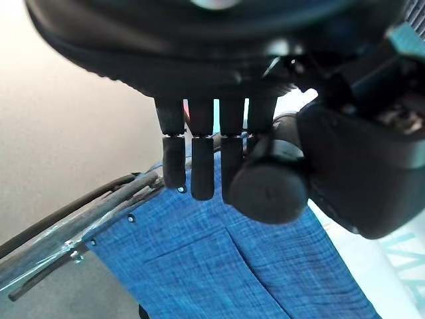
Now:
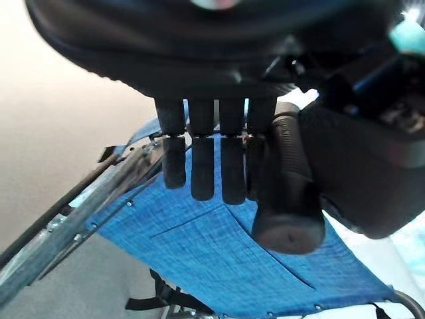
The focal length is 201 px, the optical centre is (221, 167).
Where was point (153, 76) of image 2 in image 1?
on the gripper
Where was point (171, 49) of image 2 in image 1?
on the gripper
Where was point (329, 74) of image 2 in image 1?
on the gripper
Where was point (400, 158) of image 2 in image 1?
on the gripper
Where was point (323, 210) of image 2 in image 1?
on the gripper
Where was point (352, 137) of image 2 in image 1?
on the gripper
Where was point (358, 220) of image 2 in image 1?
on the gripper
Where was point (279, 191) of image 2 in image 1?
on the gripper
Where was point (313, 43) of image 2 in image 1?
on the gripper
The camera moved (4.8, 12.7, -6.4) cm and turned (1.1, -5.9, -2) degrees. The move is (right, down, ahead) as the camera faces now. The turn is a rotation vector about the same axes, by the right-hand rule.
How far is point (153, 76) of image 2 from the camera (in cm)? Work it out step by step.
Same point in image 1: it moves with the camera, so can't triangulate
Depth by eye ≈ 7.3 cm
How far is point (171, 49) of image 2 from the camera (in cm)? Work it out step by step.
Same point in image 1: it moves with the camera, so can't triangulate
Depth by eye ≈ 6.0 cm
